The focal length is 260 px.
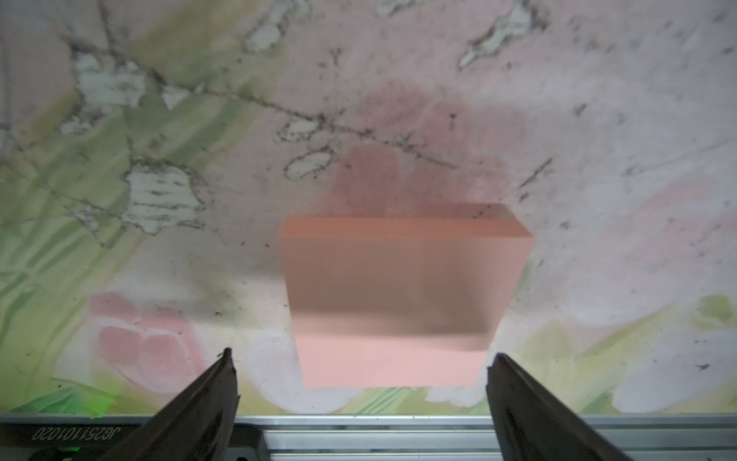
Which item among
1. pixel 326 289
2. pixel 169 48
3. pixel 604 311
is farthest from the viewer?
pixel 604 311

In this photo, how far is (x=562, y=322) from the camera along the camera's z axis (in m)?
0.112

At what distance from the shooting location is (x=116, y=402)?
0.137 m

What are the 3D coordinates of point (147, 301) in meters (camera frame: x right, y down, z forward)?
(-0.085, 0.028, 0.101)

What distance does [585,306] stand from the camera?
0.107m

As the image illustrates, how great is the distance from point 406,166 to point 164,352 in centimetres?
13.1

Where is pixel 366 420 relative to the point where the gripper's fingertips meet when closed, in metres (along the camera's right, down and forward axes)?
(0.001, 0.056, 0.055)

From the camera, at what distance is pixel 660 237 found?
9.1cm

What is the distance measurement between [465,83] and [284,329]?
0.348 ft

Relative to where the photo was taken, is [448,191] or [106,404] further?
[106,404]

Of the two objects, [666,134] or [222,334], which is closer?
[666,134]

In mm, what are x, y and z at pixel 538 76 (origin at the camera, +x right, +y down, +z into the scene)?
(45, -35, 66)

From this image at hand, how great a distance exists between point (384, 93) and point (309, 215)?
40mm

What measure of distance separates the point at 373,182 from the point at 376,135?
0.52 inches

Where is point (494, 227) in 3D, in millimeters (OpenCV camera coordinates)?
(41, 1, 81)

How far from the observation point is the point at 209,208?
3.22 inches

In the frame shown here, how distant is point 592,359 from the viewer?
12.5cm

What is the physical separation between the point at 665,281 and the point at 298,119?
14.7 centimetres

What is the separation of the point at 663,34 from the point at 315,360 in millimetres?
138

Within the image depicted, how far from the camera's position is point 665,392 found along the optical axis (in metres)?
0.141

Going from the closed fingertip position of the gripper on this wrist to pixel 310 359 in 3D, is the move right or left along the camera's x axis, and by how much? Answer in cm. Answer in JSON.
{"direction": "left", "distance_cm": 2.1}

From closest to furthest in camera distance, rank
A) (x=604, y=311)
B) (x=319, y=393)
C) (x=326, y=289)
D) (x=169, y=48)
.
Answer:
(x=169, y=48)
(x=326, y=289)
(x=604, y=311)
(x=319, y=393)

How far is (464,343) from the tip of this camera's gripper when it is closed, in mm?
40

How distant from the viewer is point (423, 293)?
87 mm

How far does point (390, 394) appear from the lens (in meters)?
0.137

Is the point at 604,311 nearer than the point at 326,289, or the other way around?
the point at 326,289

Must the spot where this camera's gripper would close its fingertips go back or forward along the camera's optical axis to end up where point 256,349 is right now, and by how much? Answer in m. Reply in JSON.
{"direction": "forward", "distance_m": 0.021}
